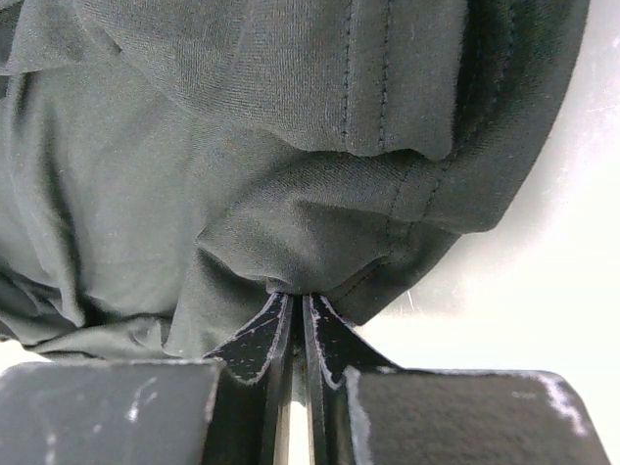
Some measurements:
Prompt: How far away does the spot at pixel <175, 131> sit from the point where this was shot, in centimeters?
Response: 13.5 cm

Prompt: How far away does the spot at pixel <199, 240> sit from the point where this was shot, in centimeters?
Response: 14.1 cm

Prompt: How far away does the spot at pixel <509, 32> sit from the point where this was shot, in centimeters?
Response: 7.8 cm

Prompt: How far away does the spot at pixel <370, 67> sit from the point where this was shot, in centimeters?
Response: 7.7 cm

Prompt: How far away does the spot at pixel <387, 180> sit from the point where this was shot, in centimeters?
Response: 9.8 cm

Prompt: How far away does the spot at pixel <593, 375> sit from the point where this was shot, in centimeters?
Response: 11.2 cm

